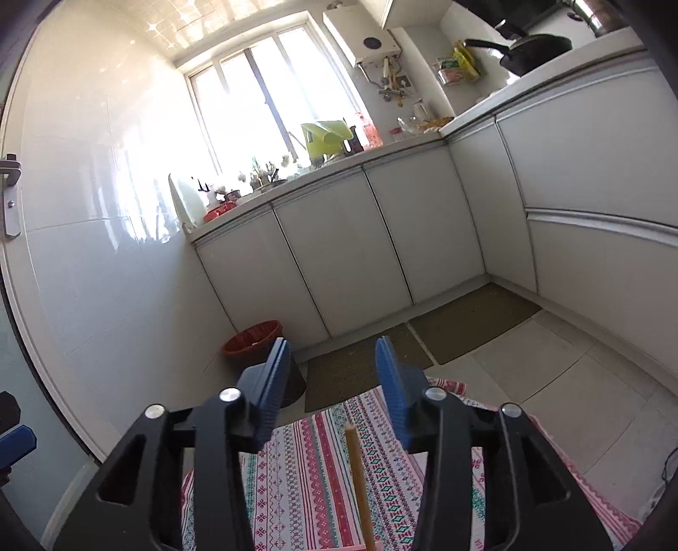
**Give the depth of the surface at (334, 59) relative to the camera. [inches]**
It's roughly 51 in from the lens.

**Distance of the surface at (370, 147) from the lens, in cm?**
Its depth is about 141 cm.

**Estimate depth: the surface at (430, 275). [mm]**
The camera is 1072 mm from the surface at (430, 275).

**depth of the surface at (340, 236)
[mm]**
Roughly 1013 mm.

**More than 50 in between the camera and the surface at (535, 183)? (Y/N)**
N

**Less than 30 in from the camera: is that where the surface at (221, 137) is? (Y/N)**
N

